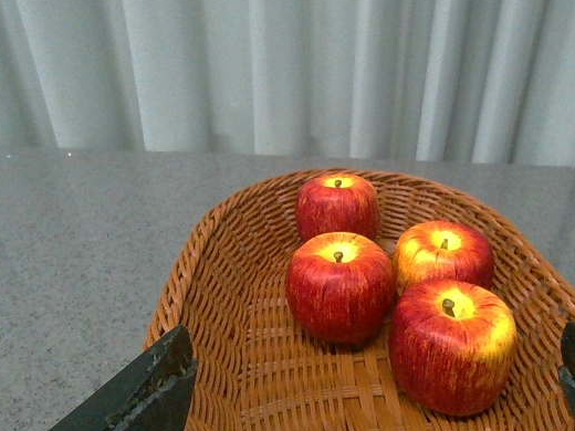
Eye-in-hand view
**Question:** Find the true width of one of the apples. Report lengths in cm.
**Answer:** 6.9

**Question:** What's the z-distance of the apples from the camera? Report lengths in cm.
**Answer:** 26.1

